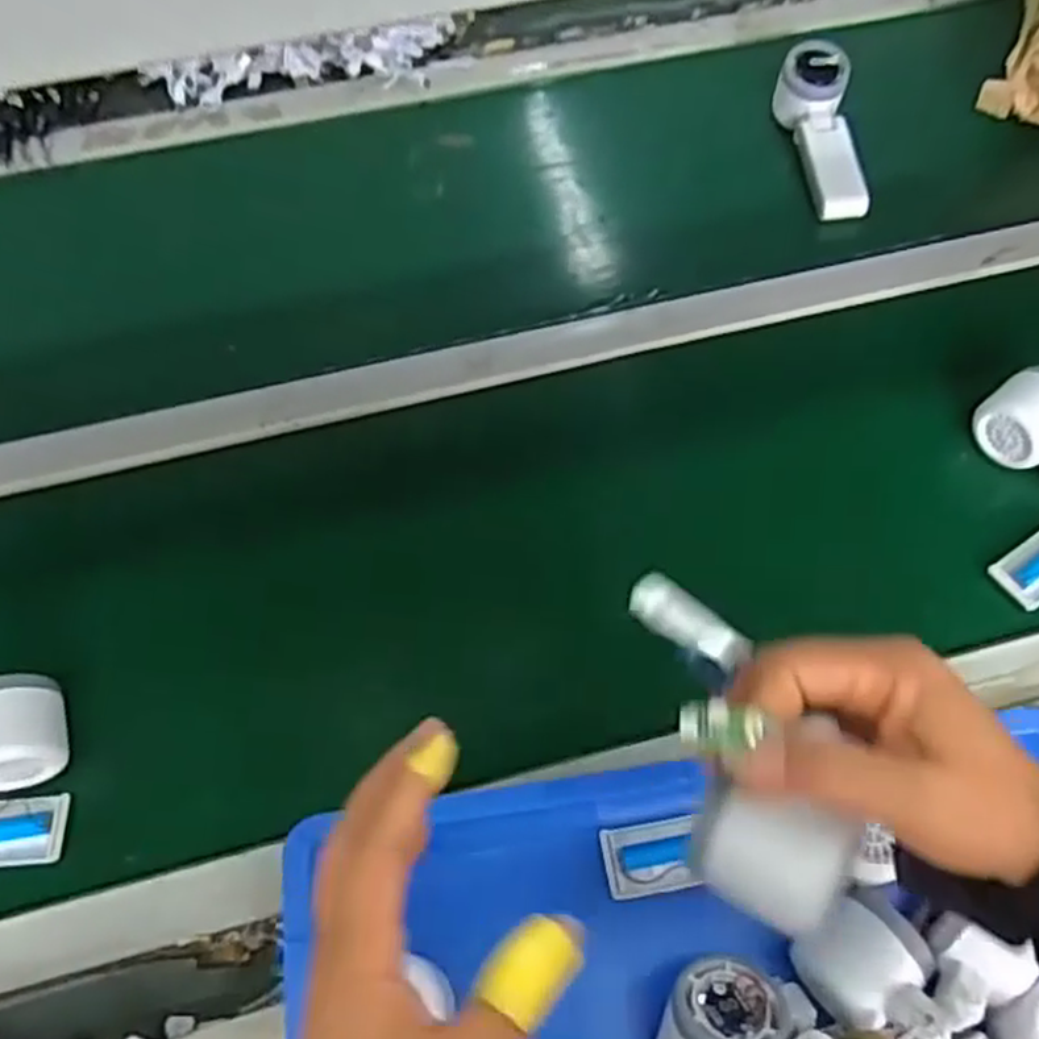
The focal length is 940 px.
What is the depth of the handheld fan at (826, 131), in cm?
84.4
